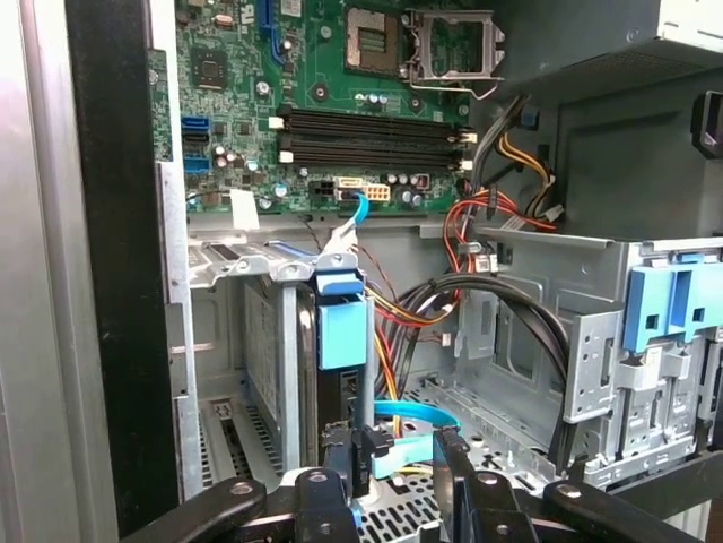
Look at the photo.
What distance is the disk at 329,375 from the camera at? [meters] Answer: 0.188 meters
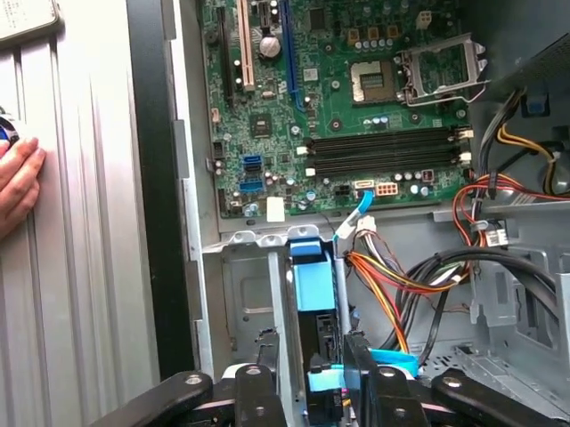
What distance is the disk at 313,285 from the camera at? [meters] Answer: 0.198 meters
